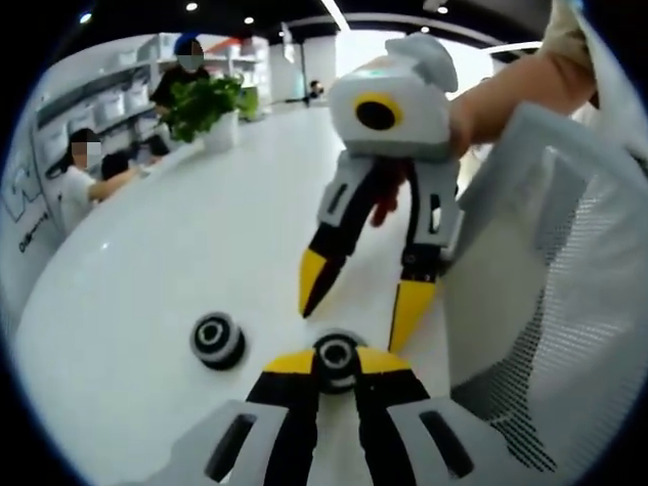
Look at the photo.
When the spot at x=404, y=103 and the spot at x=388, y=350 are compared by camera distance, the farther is the spot at x=388, y=350.
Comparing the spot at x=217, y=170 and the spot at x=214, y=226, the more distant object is the spot at x=217, y=170.
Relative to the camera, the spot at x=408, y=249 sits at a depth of 4.8 in.
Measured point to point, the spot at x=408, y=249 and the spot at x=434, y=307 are 2.9 in apart.
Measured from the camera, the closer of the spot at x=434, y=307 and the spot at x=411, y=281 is the spot at x=411, y=281.
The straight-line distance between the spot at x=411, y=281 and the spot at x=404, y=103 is 4.0 in.
